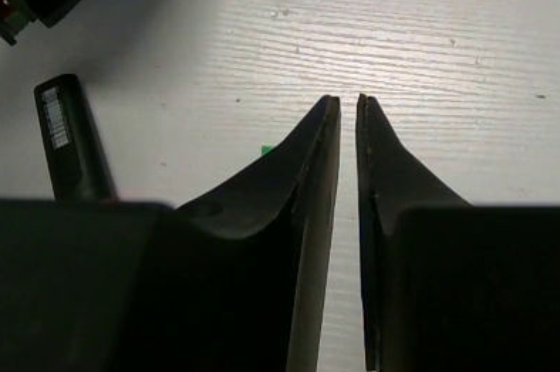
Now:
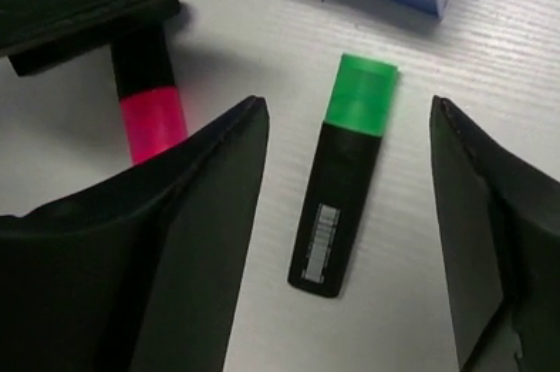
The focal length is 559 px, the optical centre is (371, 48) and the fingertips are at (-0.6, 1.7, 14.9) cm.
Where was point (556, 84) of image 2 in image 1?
[455, 136]
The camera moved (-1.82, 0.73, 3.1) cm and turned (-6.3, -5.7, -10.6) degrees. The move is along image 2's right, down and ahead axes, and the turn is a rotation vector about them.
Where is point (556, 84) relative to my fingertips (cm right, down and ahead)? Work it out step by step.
Same point in image 1: (455, 136)
Lens distortion: small
Without the rotation = (455, 136) rotated by (6.3, 5.7, 10.6) degrees = (499, 94)
Parallax in x = 499 - 556 = -57 px
Pixels from centre = 499 - 371 = 128 px
Depth = (focal length * move right - pixels from centre * move ahead) / parallax = (559 * (-1.82) - 128 * 3.1) / (-57) = (-1017.38 - 396.8) / (-57) = -1414.18 / (-57) = 24.8 cm
Right of the camera = (x - centre x) * depth / focal length = (556 - 371) * 24.8 / 559 = 8.2 cm
Down from the camera = (y - centre y) * depth / focal length = (84 - 48) * 24.8 / 559 = 1.6 cm
From the fingertips = (right, down, depth) - fingertips = (8.2, 1.6, 24.8) - (-0.6, 1.7, 14.9) = (8.8, -0.1, 9.9) cm
Between the fingers? no
